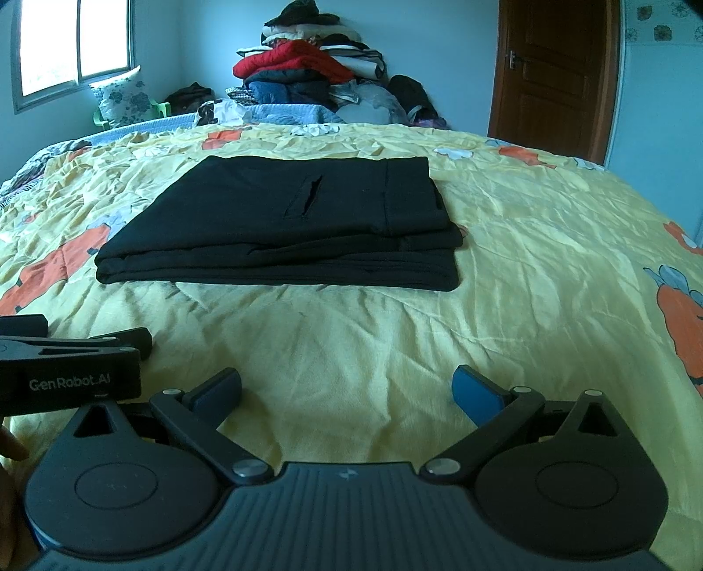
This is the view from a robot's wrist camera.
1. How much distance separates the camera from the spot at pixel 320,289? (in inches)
About 8 in
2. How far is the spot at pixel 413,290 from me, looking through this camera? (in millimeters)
About 205 mm
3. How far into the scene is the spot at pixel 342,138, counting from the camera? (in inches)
About 21 in
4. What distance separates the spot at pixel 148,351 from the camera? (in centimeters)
About 16 cm
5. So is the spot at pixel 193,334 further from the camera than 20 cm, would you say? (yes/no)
No
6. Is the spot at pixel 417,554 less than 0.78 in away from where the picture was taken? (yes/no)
No
